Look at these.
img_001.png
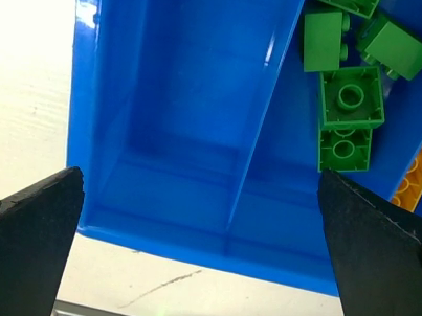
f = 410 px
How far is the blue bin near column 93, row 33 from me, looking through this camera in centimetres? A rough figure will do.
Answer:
17
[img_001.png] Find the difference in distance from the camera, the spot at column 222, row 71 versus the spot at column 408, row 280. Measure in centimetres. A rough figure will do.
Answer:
18
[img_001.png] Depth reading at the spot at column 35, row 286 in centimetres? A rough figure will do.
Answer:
11
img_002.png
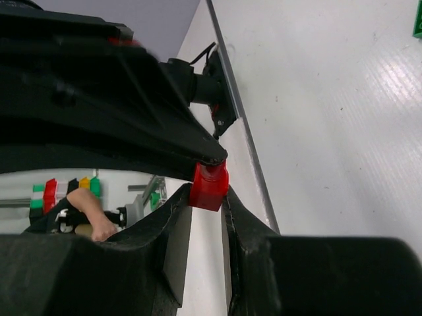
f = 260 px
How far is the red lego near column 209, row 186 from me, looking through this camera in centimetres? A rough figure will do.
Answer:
13
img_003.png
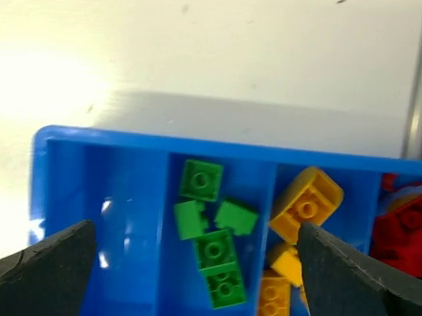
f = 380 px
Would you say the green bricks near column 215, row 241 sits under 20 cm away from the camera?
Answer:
No.
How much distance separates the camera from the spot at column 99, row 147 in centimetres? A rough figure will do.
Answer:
34
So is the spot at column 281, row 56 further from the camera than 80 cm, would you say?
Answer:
No.
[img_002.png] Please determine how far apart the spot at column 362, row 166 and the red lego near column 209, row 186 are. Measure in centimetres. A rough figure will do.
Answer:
23
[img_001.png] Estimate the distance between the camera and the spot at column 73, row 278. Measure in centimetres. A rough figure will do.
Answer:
39
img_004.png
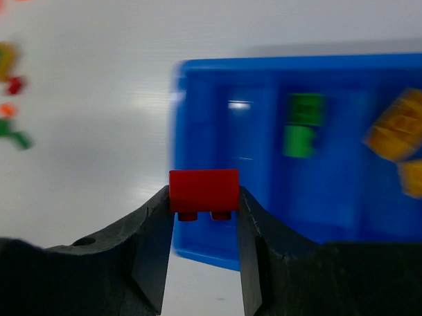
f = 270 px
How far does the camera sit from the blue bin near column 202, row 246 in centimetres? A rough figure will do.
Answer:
29
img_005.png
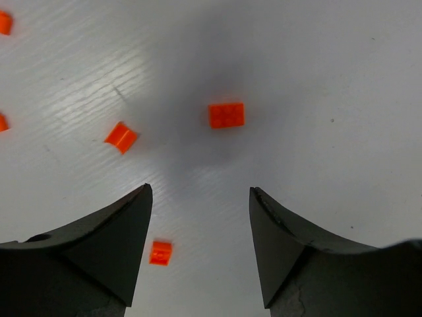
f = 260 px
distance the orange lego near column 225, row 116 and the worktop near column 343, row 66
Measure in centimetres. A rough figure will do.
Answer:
10
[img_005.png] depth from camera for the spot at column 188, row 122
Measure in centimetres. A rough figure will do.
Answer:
19
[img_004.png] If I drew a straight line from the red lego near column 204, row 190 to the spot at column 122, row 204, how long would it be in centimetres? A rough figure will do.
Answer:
32
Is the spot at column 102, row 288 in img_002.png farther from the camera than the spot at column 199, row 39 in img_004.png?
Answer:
No.
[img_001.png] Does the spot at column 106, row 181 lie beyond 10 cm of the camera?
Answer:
Yes.
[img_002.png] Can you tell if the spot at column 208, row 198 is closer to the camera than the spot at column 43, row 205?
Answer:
Yes.
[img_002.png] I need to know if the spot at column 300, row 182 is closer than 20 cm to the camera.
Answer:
No.
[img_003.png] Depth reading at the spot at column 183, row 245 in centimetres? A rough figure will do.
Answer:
35
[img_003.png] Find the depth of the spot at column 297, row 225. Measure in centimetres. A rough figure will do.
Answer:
31
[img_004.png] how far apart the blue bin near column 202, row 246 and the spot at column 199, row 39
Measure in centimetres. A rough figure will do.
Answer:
25
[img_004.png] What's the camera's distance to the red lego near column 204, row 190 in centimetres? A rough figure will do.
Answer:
13
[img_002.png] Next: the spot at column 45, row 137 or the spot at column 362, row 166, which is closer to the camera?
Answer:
spot at column 45, row 137
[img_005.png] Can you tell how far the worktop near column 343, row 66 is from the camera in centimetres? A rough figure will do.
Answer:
19
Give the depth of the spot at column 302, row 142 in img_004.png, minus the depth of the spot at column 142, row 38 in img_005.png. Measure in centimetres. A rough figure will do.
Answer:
11
